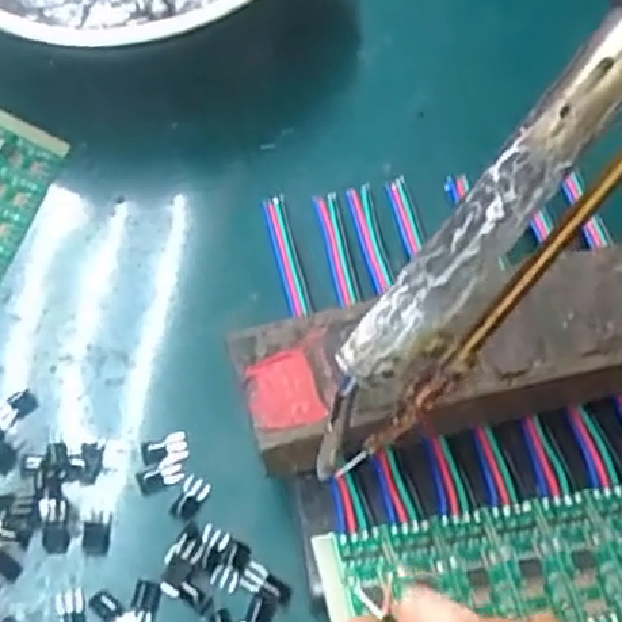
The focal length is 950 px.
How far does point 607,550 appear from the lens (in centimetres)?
22.4

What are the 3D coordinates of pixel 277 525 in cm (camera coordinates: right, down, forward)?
(-0.9, 5.4, 23.8)

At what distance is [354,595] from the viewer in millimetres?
213

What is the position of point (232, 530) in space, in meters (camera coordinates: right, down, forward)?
(-0.020, 0.055, 0.237)

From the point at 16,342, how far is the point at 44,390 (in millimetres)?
18

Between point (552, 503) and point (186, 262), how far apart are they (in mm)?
117

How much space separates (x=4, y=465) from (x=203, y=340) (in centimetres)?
6.3

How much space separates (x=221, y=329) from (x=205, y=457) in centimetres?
3.7

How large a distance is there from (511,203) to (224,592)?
0.377ft

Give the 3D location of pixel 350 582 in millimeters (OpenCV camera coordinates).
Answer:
(8, 61, 216)

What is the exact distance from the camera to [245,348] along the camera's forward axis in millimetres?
223

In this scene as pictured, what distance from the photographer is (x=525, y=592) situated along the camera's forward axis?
8.56 inches

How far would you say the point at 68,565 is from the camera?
232 mm

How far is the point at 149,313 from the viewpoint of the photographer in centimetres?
26.4

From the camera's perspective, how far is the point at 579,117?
181 millimetres

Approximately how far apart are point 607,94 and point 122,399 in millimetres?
141

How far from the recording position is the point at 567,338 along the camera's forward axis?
0.230 m

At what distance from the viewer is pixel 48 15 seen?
30.9 cm
